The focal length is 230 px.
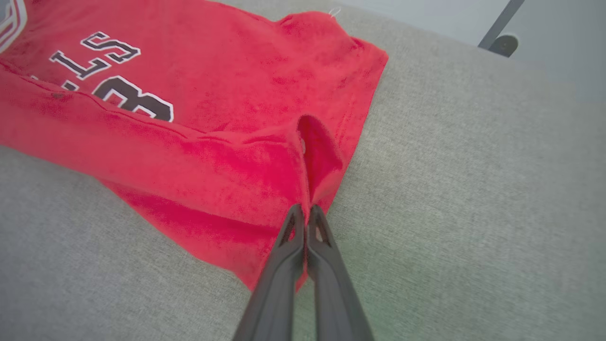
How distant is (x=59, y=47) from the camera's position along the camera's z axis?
21.5 cm

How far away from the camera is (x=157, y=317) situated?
5.62 inches

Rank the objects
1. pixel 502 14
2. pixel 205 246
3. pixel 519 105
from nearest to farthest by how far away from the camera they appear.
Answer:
pixel 205 246 < pixel 519 105 < pixel 502 14

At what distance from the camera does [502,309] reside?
0.143 meters

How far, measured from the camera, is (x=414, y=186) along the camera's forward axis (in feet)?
0.552

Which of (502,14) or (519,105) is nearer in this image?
(519,105)

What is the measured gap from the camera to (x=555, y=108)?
209mm

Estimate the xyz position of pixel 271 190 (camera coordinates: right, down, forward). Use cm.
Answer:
(-1.9, 0.2, 14.0)

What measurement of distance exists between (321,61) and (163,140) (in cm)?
13.8

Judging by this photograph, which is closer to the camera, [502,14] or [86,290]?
[86,290]

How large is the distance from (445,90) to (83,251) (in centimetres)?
31.4

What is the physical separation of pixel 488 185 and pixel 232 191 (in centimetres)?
18.5

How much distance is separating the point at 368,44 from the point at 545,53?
0.497m

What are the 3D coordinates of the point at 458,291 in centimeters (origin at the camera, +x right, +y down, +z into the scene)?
(9.9, 6.7, 14.6)

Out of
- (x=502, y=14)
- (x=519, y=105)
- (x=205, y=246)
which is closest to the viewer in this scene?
(x=205, y=246)

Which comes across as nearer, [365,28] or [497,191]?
[497,191]

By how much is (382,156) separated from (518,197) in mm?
106

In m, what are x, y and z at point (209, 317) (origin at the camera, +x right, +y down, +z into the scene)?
(-0.057, 0.080, 0.142)

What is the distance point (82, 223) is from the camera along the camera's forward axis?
161 millimetres

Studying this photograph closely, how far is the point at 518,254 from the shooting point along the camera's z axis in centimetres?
15.3

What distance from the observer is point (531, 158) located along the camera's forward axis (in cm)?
18.3

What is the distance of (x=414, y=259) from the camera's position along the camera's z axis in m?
0.152

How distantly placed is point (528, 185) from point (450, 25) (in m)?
0.383
